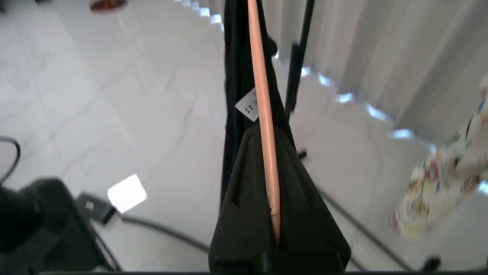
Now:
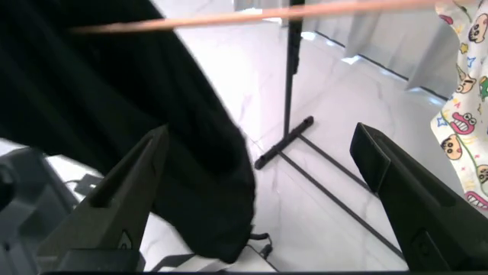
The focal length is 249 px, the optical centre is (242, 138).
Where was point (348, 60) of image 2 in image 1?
[341, 96]
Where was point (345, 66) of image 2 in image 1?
[339, 102]
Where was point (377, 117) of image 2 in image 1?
[365, 153]
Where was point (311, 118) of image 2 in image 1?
[304, 150]
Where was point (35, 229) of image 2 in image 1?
[59, 257]
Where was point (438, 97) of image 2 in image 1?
[422, 137]
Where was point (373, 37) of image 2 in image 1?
[364, 78]
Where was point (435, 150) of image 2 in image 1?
hidden
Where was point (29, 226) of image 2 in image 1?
[53, 254]
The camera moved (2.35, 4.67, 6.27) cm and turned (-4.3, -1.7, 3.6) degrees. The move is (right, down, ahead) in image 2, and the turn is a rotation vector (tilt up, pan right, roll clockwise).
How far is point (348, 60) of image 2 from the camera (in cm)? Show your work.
Same point in image 1: (341, 96)
Lens distortion: small
Corrected for the turn = (341, 96) rotated by (4.3, 1.7, -3.6) degrees = (348, 69)
Parallax in y = 69 - 60 = 9 px, too small to triangulate
Estimated depth ≈ 153.2 cm
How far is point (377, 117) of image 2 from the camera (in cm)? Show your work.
Same point in image 1: (365, 153)
Lens distortion: small
Corrected for the turn = (365, 153) rotated by (4.3, 1.7, -3.6) degrees = (374, 126)
Parallax in y = 126 - 117 = 9 px, too small to triangulate
Estimated depth ≈ 129.0 cm
